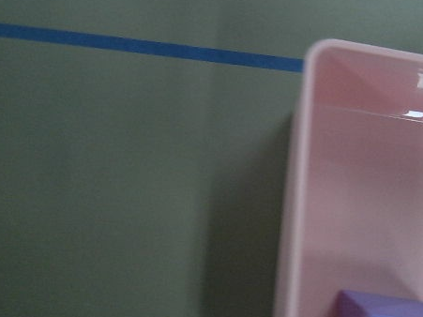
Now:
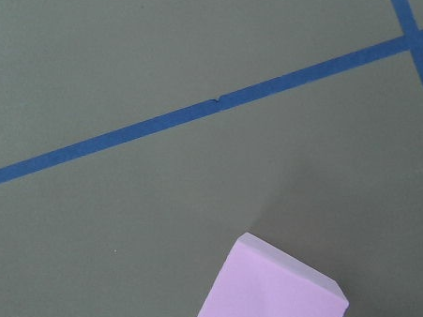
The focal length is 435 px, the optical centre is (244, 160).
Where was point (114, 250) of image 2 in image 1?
out of view
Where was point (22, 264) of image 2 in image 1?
out of view
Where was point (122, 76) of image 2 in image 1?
out of view
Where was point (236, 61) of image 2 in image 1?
out of view
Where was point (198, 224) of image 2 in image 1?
out of view
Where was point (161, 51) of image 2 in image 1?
out of view
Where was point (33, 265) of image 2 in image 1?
out of view
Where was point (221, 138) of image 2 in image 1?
out of view
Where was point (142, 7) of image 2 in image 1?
out of view
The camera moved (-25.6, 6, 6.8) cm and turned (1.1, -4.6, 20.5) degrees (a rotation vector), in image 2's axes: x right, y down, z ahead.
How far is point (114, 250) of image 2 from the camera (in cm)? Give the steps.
Same point in image 1: out of view, so can't triangulate
Depth by eye ~ 28.7 cm
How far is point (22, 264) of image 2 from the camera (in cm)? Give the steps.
Same point in image 1: out of view, so can't triangulate
Depth by eye ~ 29.3 cm
